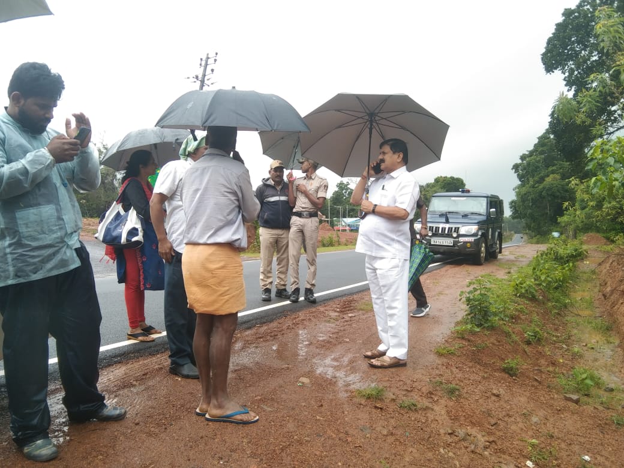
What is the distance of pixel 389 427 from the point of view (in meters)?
2.86

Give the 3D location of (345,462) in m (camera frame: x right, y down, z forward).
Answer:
(0.19, 1.30, 2.48)

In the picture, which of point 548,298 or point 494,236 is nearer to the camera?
point 548,298

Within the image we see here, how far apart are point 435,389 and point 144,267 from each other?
298cm

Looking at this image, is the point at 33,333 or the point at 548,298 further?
the point at 548,298

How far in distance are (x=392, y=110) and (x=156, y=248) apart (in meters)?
2.73

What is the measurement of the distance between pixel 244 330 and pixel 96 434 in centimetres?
258

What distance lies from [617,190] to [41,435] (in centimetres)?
629

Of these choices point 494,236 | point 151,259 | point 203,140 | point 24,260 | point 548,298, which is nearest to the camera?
point 24,260

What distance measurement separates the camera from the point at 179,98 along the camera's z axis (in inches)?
120

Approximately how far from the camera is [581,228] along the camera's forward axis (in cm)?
2498

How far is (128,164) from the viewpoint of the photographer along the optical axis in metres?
4.36

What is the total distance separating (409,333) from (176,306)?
8.75 feet

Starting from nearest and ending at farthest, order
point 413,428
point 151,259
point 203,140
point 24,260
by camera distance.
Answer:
1. point 24,260
2. point 413,428
3. point 203,140
4. point 151,259

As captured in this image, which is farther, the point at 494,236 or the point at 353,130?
the point at 494,236

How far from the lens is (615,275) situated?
7262 mm

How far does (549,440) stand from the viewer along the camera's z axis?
2.87 meters

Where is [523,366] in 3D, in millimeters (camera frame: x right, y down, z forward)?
(2021, 1270, 4180)

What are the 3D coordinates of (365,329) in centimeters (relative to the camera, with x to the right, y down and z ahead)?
(63, 113, 517)

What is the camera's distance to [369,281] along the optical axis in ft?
13.1

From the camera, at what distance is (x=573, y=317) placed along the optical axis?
645 cm

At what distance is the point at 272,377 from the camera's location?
3670mm

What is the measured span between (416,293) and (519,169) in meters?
53.3
